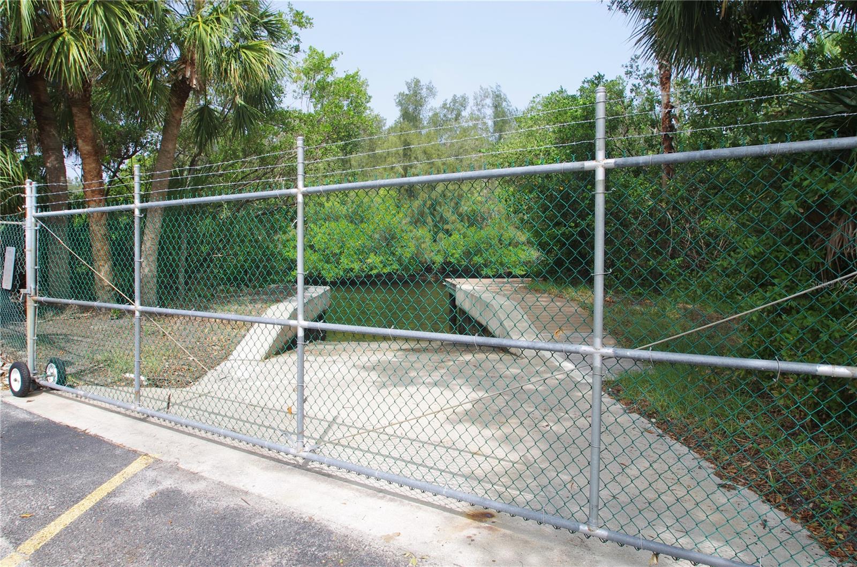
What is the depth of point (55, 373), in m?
5.402
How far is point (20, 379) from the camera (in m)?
5.124
